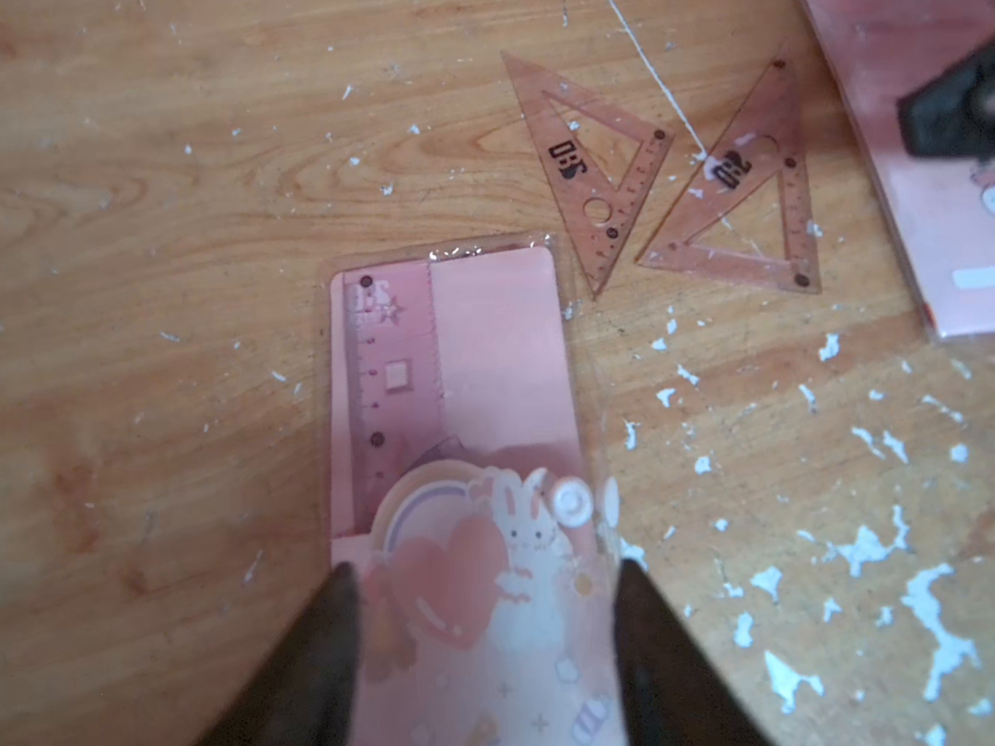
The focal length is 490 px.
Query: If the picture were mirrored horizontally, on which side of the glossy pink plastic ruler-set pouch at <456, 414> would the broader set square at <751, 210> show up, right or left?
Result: left
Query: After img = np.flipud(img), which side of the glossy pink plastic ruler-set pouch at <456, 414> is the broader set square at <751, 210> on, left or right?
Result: right
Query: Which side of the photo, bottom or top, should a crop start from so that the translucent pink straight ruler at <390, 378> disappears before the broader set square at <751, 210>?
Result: bottom
